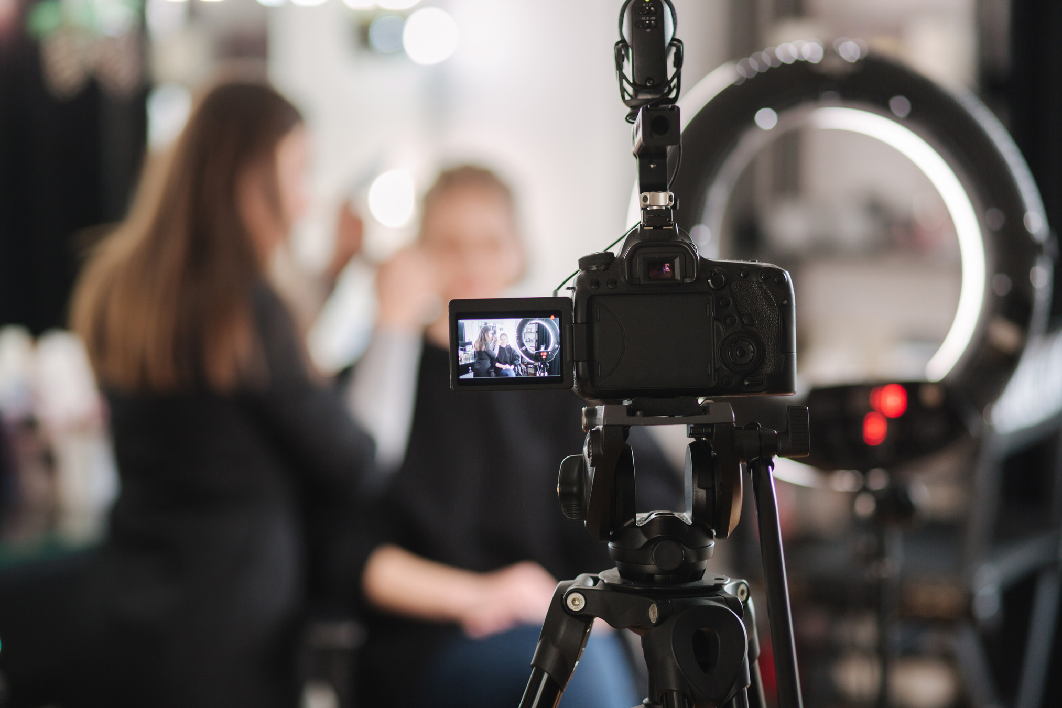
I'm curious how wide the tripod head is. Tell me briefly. Roughly 136 mm.
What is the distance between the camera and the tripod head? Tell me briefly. About 852 mm.
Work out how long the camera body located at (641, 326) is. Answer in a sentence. It measures roughly 244 mm.
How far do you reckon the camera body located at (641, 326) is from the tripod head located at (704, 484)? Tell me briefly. 127 mm
